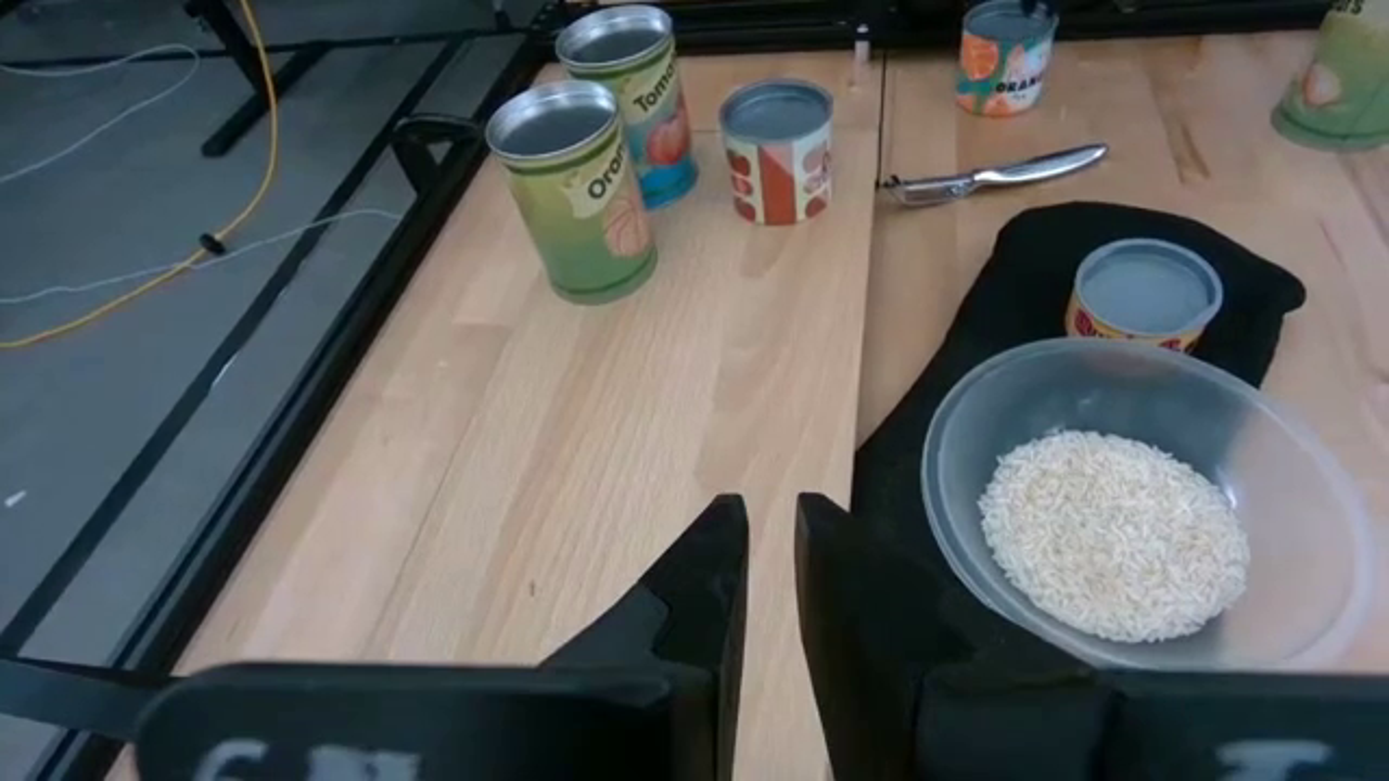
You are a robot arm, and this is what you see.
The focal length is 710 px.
Prompt: Measure the orange-and-teal printed tin can seen at [1005, 42] to the utensil seen at [934, 191], straight line. Answer in m. Format: JSON
Response: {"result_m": 0.129}

Prompt: Measure the tomato can seen at [773, 116] to the orange-patterned can seen at [1151, 293], straight line. Answer in m. Format: JSON
Response: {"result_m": 0.218}

Prompt: how wide the green-labelled can seen at [556, 142] is in m? Format: JSON
Response: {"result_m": 0.062}

Prompt: What gripper opening do I need for the tomato can seen at [773, 116] in m? Format: JSON
Response: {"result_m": 0.059}

